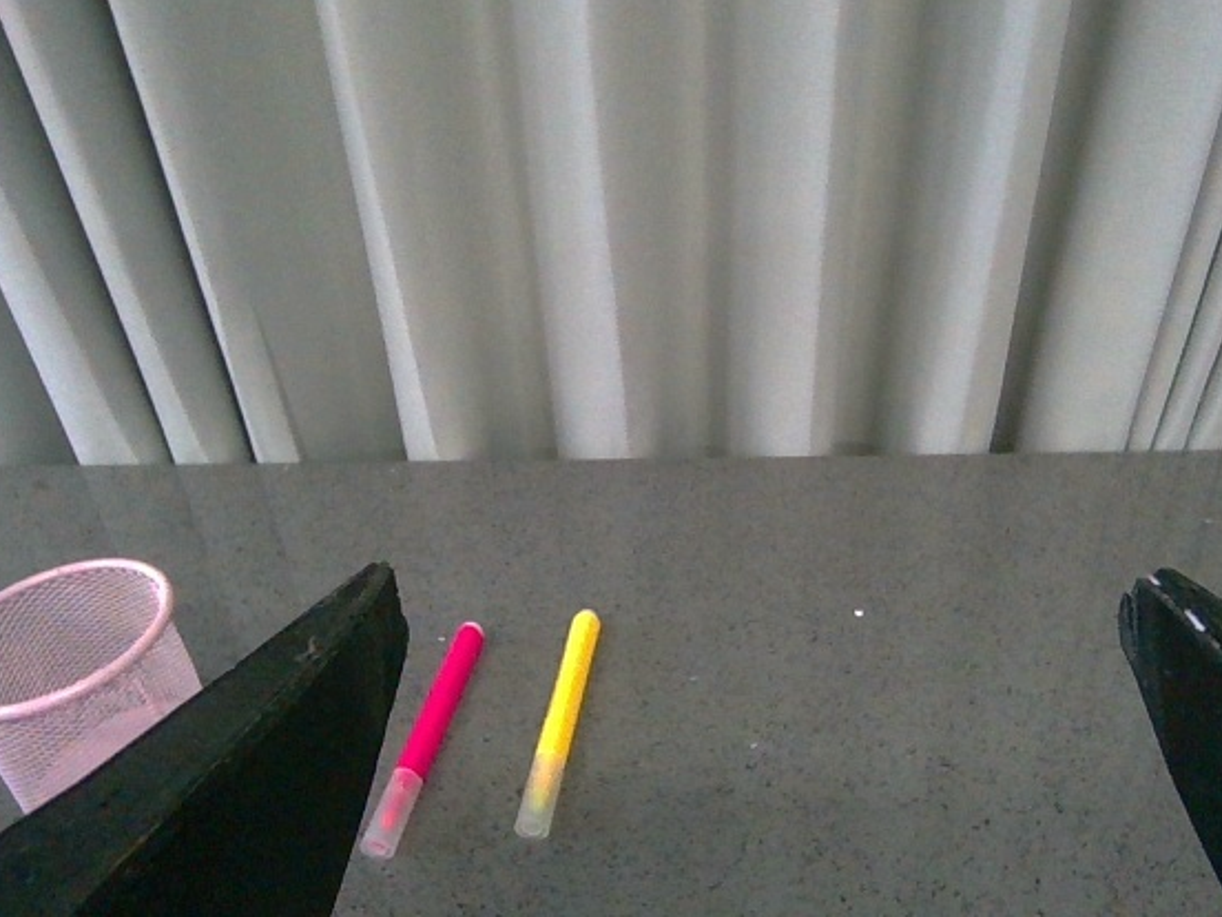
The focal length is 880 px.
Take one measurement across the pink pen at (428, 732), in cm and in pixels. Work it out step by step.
Actual size ≈ 13.0 cm
Edges: (374, 855), (477, 624)
Size in pixels = √((477 − 374)² + (855 − 624)²) = 253 px
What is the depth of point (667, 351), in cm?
66.6
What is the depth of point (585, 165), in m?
0.554
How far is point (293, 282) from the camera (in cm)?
62.7
